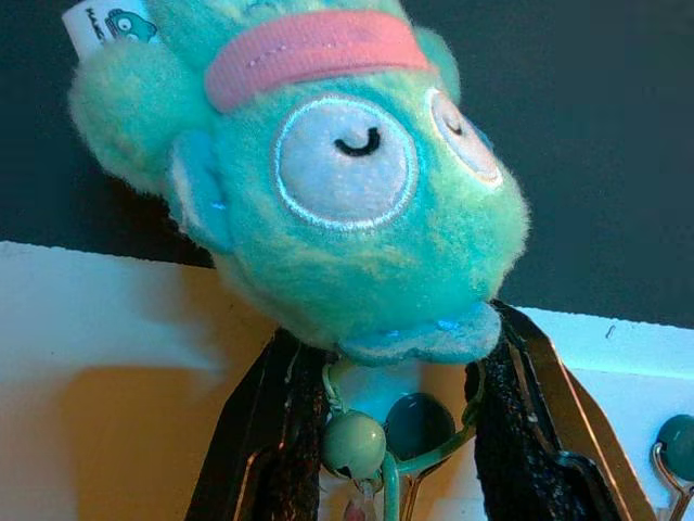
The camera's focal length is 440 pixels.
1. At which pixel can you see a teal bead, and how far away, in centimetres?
(352,445), 8.8 centimetres
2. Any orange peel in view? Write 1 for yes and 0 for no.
0
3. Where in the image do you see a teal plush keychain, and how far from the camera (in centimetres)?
(325,186), 6.8 centimetres
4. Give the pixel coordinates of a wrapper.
I can't see the wrapper here.
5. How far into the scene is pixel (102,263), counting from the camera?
About 10.1 centimetres from the camera.
